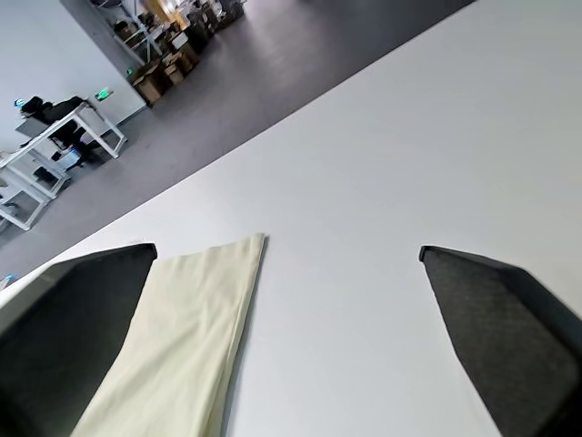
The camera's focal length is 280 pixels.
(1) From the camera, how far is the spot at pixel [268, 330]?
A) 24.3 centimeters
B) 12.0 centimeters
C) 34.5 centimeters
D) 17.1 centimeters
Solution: A) 24.3 centimeters
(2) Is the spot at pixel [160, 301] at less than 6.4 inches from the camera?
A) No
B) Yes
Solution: A) No
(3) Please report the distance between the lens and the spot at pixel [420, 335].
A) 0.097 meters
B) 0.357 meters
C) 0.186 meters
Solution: C) 0.186 meters
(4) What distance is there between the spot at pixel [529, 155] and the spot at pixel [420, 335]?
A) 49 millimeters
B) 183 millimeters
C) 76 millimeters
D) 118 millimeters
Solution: B) 183 millimeters
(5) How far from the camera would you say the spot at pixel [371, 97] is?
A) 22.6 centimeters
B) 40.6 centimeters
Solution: B) 40.6 centimeters
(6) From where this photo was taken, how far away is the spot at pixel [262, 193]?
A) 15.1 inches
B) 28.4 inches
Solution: A) 15.1 inches
